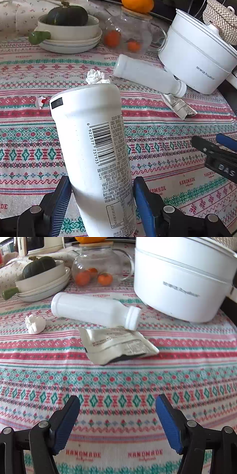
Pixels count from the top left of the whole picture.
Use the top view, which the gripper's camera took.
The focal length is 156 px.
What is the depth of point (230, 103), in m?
0.500
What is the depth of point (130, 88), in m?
0.301
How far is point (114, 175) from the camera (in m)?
0.090
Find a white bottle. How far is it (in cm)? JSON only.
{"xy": [94, 162], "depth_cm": 8.7}
